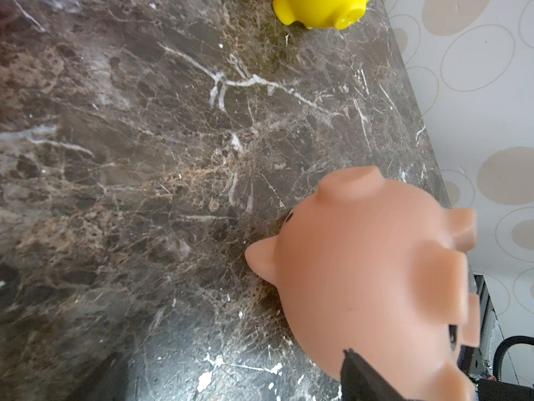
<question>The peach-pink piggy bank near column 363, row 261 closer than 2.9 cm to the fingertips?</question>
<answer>no</answer>
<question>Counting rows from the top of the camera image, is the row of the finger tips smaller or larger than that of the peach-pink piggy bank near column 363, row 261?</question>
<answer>larger</answer>
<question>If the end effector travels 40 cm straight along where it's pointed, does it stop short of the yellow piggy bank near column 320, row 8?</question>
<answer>no</answer>
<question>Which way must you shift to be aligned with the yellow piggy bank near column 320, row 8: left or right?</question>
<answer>right</answer>
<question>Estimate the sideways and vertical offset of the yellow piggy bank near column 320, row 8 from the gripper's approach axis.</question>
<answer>8.2 cm to the right / 14.5 cm up</answer>
